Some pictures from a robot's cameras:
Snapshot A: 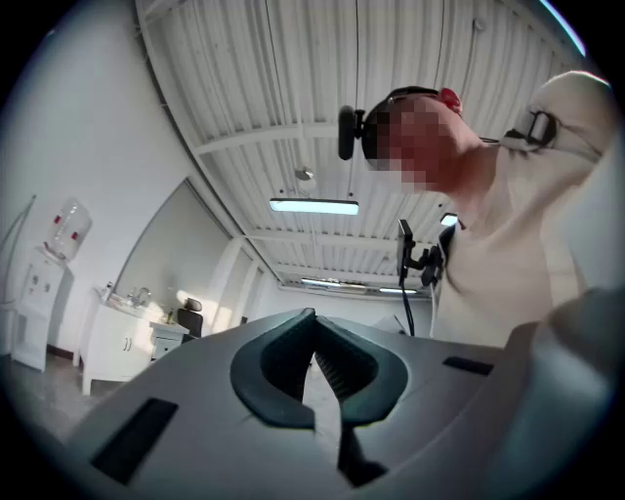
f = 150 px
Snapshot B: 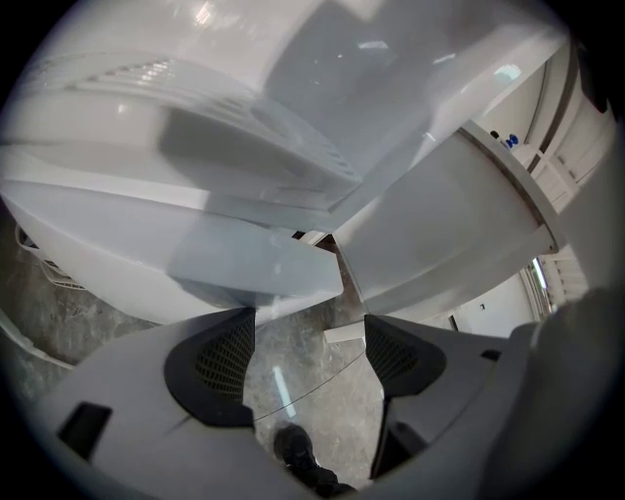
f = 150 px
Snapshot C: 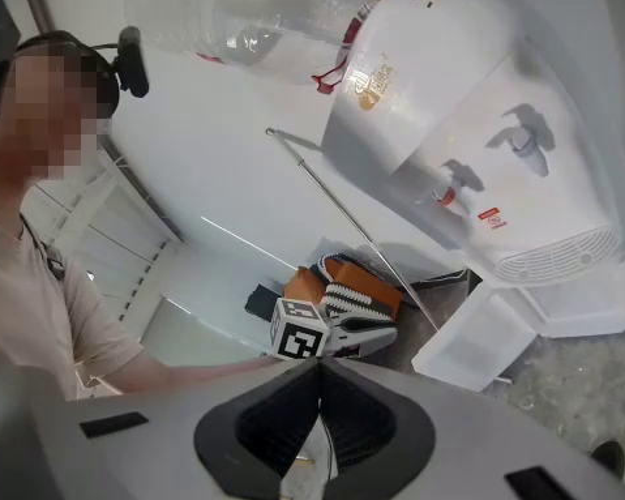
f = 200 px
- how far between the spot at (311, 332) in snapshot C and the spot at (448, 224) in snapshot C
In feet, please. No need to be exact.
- 1 foot
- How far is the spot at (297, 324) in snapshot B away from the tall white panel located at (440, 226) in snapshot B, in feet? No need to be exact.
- 2 feet
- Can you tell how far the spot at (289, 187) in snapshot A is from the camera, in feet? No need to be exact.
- 7 feet
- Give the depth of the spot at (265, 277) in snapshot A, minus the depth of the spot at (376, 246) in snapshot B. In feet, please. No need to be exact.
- 13 feet
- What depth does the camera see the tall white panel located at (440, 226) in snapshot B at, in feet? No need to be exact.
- 1 foot
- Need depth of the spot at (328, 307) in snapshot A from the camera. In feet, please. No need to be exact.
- 15 feet
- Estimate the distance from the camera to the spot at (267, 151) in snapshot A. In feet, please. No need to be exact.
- 5 feet
